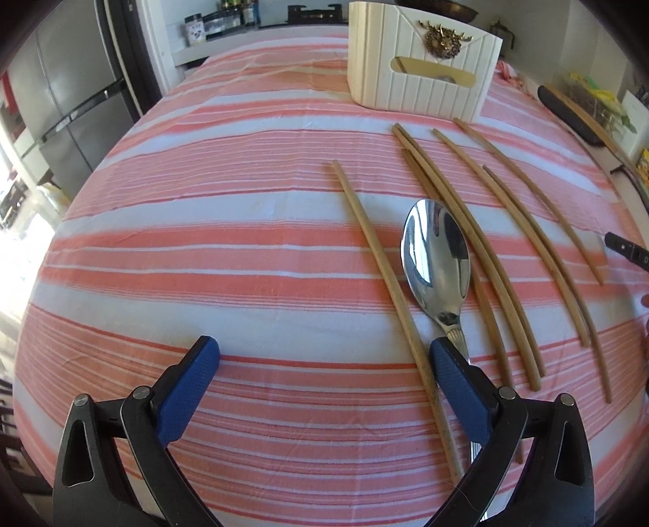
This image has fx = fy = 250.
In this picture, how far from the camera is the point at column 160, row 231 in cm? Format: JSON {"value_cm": 14.8}
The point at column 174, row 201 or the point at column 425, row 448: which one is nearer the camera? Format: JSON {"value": "point at column 425, row 448"}
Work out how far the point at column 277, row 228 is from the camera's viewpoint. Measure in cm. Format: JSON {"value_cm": 14.5}
